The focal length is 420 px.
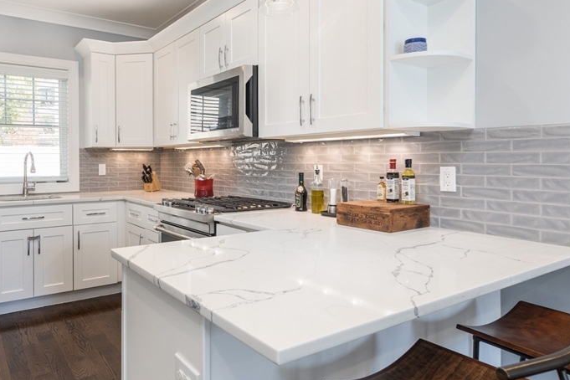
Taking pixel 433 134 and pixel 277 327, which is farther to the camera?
pixel 433 134

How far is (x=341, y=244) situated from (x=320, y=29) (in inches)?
46.8

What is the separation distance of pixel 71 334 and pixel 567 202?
9.48 feet

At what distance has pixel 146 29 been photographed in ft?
14.4

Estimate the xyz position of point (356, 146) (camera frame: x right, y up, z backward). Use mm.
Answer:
(398, 250, -2513)

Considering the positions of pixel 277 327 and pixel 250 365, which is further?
pixel 250 365

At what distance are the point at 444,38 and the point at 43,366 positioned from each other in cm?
274

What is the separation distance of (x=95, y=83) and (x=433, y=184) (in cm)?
314

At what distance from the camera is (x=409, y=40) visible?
6.32 ft

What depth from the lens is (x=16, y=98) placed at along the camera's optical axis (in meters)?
3.63

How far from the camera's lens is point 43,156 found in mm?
3809

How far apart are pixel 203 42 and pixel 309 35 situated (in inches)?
47.2

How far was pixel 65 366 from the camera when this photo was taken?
233 cm

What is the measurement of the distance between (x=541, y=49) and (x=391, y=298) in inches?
51.6

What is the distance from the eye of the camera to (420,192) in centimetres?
218

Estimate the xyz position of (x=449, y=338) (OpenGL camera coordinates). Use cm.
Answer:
(56, -52, -157)

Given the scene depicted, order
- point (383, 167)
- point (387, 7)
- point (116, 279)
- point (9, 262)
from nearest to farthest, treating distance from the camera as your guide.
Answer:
point (387, 7) < point (383, 167) < point (9, 262) < point (116, 279)

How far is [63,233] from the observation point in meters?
3.33

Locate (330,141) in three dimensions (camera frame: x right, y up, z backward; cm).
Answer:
(27, 30, -268)

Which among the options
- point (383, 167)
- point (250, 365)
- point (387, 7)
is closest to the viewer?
point (250, 365)

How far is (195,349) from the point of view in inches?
40.6

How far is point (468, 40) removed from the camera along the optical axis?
1951 millimetres

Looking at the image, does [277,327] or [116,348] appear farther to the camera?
[116,348]
